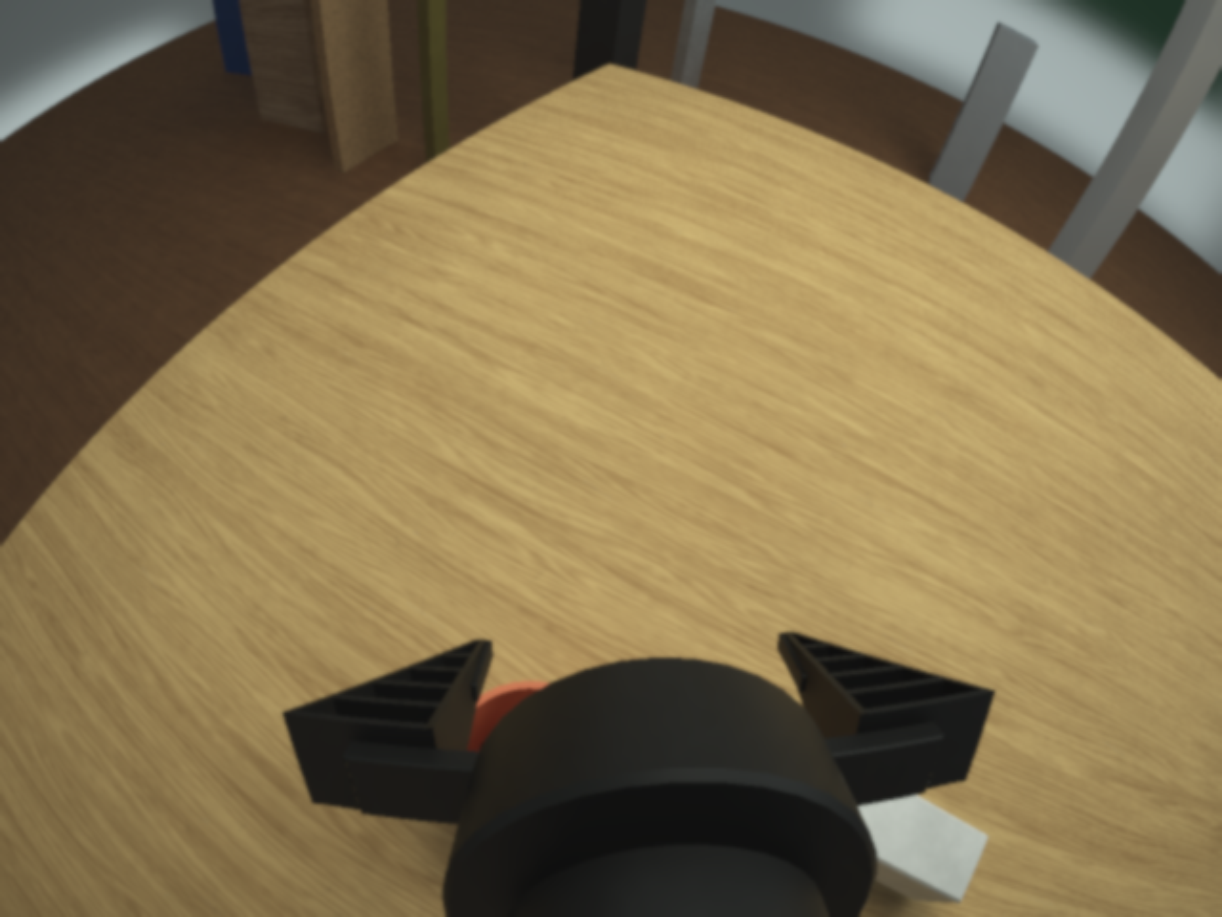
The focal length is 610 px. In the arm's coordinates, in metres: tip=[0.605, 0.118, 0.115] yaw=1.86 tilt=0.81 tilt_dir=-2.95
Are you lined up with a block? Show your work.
Block: at (923, 849)
Going straight down, the gripper lands at: (591, 728)
Error right in the image ≈ 0.154 m
Error up in the image ≈ -0.080 m
Image right, in the arm's axes = (cos(yaw), sin(yaw)) = (cos(1.86), sin(1.86)) = (-0.285, 0.958)
Image up, in the arm's axes = (-sin(yaw), cos(yaw)) = (-0.958, -0.285)
Move = error right × image right + error up × image up = 0.154 × (-0.285, 0.958) + (-0.080) × (-0.958, -0.285) = (0.033, 0.170) m
Target = tip + move = (0.605, 0.118) + (0.033, 0.170) = (0.638, 0.288) m
Distance to move = √(0.033² + 0.170²) = 0.173 m
Lined up (within 0.02 m)? 0.173 ≥ 0.02, so no
